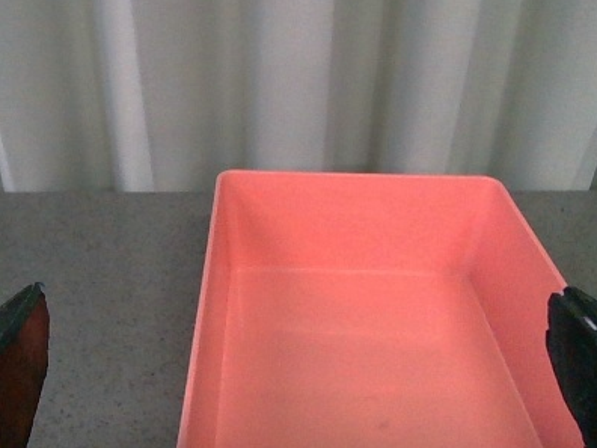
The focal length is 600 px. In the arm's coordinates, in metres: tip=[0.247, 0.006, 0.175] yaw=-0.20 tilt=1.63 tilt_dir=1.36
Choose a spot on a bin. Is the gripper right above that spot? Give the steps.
Bin: at (196, 373)
Going straight down, the gripper lands: below the picture
Error right in the picture ≈ -0.036 m
Error up in the picture ≈ 0.167 m
Picture right, in the arm's axes = (cos(yaw), sin(yaw)) = (cos(-0.20), sin(-0.20)) = (0.980, -0.199)
Picture up, in the arm's axes = (-sin(yaw), cos(yaw)) = (0.199, 0.980)
Move = error right * picture right + error up * picture up = -0.036 * (0.980, -0.199) + 0.167 * (0.199, 0.980) = (-0.002, 0.171) m
Goal = tip + move = (0.247, 0.006) + (-0.002, 0.171) = (0.245, 0.177) m
Length of the move = sqrt((-0.002)^2 + 0.171^2) = 0.171 m
Lined up (within 0.02 m)? 0.171 >= 0.02, so no
